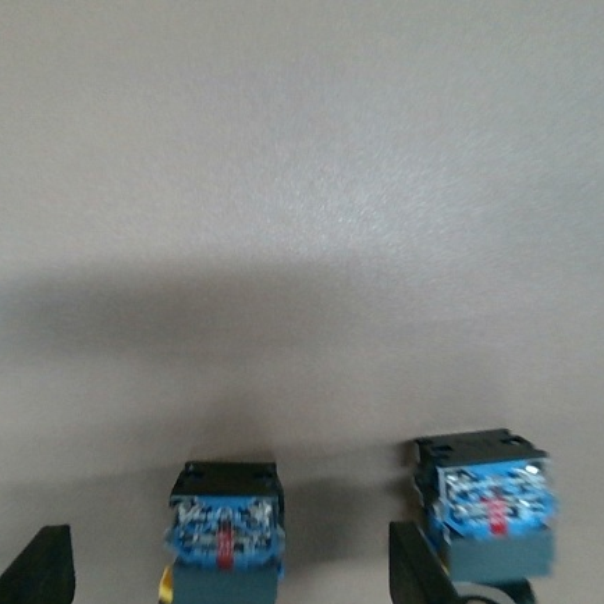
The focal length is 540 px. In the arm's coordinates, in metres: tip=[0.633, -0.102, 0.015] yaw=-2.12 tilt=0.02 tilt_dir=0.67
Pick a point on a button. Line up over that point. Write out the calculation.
Button: pixel (221, 550)
Where the gripper would land: (230, 532)
Gap right in the picture: about -0.003 m
Gap up in the picture: about -0.004 m
Picture right, in the arm's axes = (cos(yaw), sin(yaw)) = (cos(-2.12), sin(-2.12)) = (-0.522, -0.853)
Picture up, in the arm's axes = (-sin(yaw), cos(yaw)) = (0.853, -0.522)
Move = gap right * picture right + gap up * picture up = -0.003 * (-0.522, -0.853) + (-0.004) * (0.853, -0.522) = (-0.002, 0.005) m
Goal = tip + move = (0.633, -0.102) + (-0.002, 0.005) = (0.631, -0.097) m
Distance to move = sqrt((-0.002)^2 + 0.005^2) = 0.005 m
Lined up already (within 0.02 m)? 0.005 < 0.02, so yes
